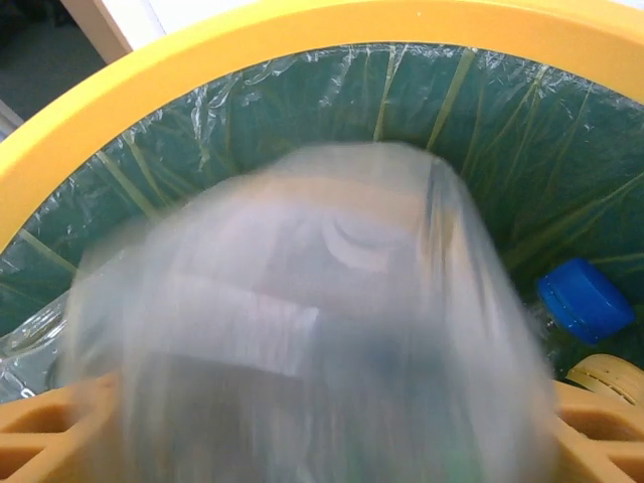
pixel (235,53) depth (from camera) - 155 mm
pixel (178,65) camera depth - 151 mm
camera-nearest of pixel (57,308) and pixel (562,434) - Pixel (562,434)
